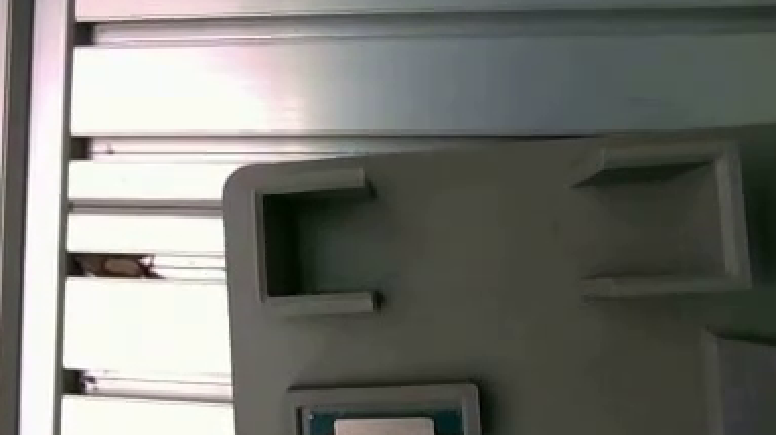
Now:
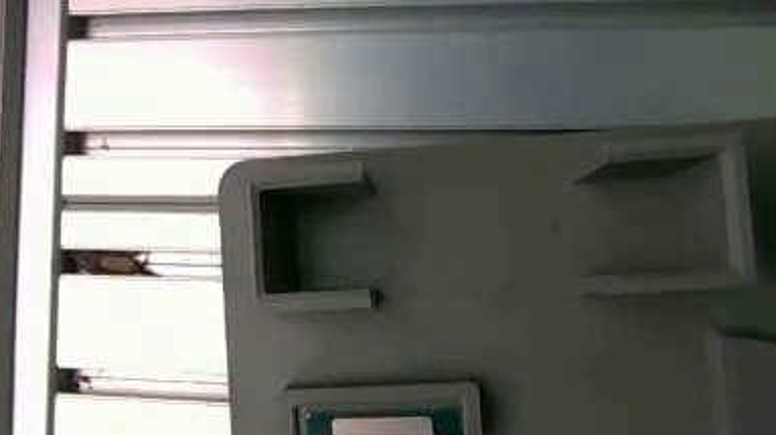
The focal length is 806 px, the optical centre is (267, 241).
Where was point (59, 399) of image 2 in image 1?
[66, 400]
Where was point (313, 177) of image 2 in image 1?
[316, 182]
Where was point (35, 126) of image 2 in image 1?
[41, 130]
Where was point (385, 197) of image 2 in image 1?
[387, 201]
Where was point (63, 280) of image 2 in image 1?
[69, 282]
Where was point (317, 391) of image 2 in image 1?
[319, 392]
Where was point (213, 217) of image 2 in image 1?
[217, 221]
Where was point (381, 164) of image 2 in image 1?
[383, 169]
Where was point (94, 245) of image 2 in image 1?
[99, 248]
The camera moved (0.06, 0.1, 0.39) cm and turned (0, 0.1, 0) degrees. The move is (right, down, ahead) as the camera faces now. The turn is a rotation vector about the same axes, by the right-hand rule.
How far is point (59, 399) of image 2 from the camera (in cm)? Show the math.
In image 1: (66, 400)
Lens distortion: small
With the camera's turn undone = (66, 400) rotated by (0, -0.1, 0) degrees = (65, 400)
Parallax in x = 65 − 59 = 6 px, too small to triangulate
Estimated depth ≈ 26.7 cm
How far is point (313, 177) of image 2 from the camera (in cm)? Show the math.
In image 1: (316, 182)
Lens distortion: small
With the camera's turn undone = (316, 182) rotated by (0, -0.1, 0) degrees = (315, 182)
Parallax in y = 182 − 177 = 5 px, too small to triangulate
Estimated depth ≈ 21.4 cm
